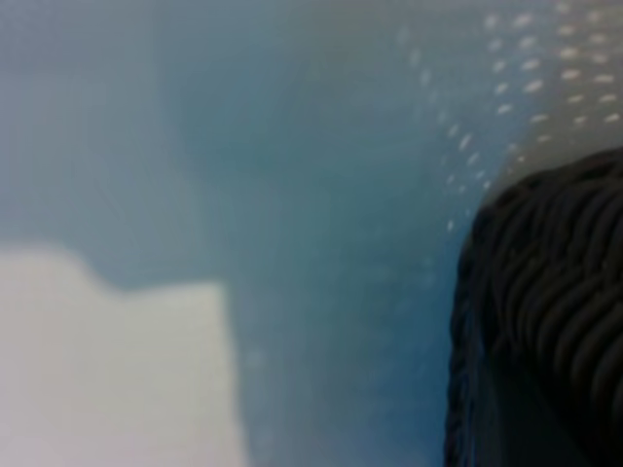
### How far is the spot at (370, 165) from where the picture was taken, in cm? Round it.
12 centimetres

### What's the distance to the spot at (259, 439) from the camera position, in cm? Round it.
14 centimetres

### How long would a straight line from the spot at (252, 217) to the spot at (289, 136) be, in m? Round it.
0.02 metres

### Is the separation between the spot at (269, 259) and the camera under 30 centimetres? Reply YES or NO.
YES

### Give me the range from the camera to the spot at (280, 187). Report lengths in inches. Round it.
4 inches

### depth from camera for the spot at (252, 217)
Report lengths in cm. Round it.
11 centimetres

